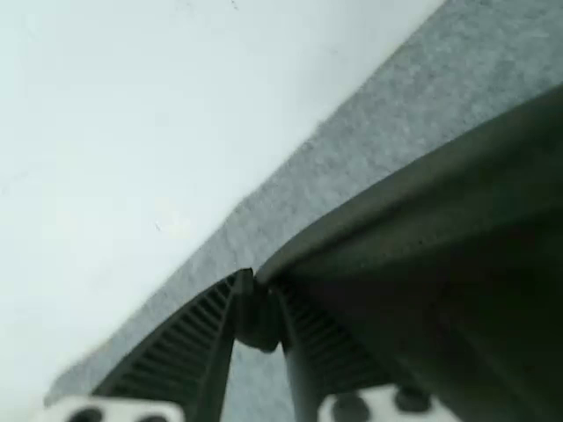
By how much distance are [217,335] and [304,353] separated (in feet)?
0.075

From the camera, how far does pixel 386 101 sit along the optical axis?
330 millimetres

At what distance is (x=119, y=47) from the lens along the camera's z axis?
289 mm

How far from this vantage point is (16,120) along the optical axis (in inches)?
11.80

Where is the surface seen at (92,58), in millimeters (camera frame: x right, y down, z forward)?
(-135, -111, 288)

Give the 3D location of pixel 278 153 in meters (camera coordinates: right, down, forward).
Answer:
(-0.001, -0.057, 0.386)

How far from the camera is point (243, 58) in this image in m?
0.326

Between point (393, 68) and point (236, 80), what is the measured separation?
0.134 metres

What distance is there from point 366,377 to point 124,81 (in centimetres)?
29.4

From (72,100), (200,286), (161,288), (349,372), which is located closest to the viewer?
(349,372)

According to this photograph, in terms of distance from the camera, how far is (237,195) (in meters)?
0.403

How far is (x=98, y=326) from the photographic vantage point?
0.481m

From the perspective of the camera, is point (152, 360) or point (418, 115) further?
point (418, 115)

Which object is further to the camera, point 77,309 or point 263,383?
point 77,309

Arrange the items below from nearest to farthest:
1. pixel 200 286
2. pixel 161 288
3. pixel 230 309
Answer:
pixel 230 309
pixel 200 286
pixel 161 288

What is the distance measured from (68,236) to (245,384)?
0.219 metres

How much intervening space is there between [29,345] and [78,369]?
6.6cm

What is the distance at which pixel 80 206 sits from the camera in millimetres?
365

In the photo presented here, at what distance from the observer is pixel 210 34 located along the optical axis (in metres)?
0.304

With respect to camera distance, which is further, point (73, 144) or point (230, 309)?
point (73, 144)

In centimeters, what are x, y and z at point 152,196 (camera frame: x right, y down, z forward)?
(-12.3, -1.5, 38.3)

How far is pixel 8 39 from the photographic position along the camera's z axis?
0.864 ft

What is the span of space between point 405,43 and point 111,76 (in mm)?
242
